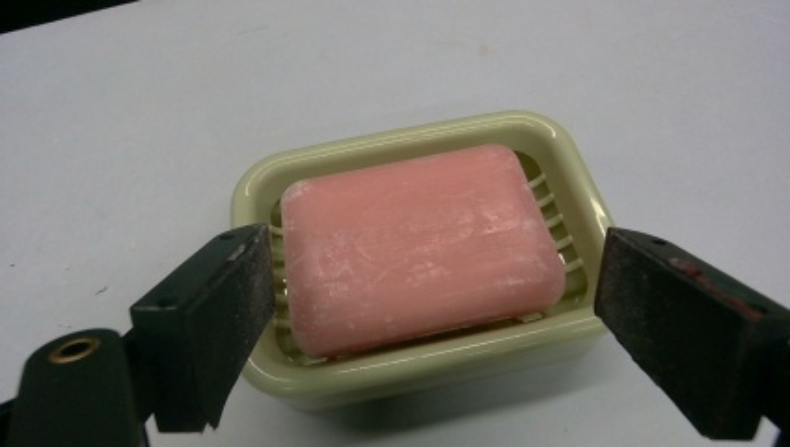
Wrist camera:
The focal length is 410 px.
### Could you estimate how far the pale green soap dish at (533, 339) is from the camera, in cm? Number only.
11.2

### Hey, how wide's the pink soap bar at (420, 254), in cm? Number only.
5.2

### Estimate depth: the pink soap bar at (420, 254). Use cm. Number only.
11.2

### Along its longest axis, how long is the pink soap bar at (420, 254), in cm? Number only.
7.3

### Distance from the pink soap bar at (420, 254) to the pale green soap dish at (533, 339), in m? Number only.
0.040

